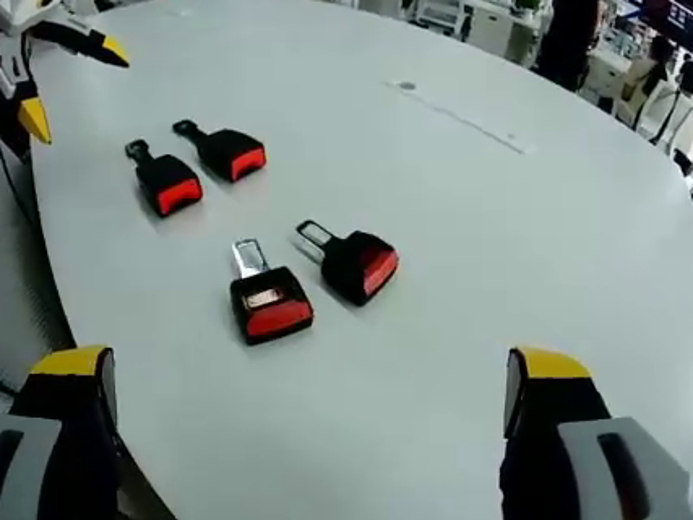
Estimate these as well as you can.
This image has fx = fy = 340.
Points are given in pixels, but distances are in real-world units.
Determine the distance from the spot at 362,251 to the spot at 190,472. 8.0 inches
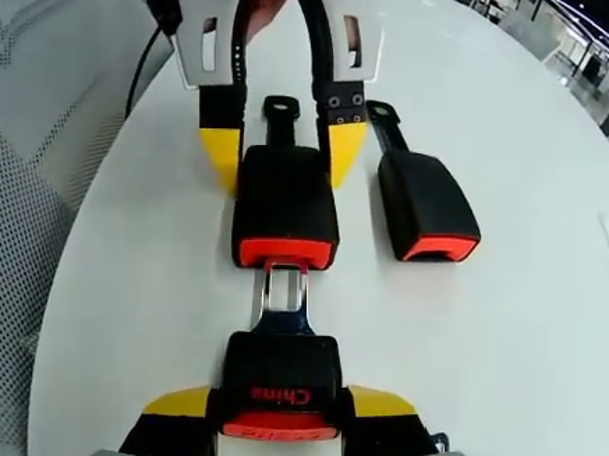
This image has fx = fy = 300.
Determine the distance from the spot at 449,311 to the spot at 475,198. 4.4 inches
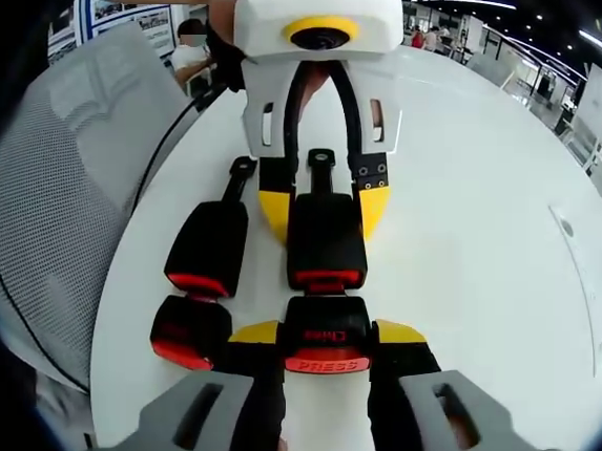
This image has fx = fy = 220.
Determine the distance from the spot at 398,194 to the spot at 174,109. 14.8 inches
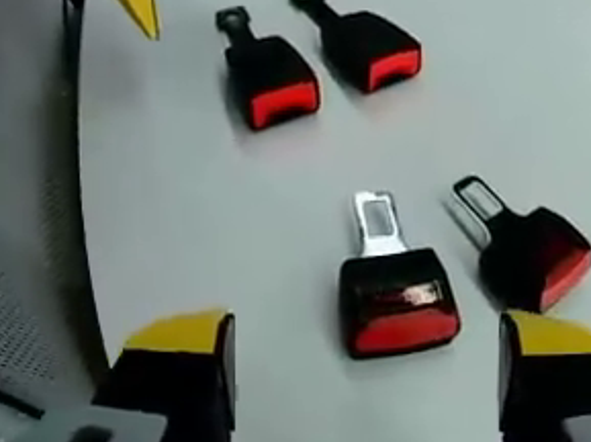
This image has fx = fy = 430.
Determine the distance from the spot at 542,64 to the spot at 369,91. 6.7 inches
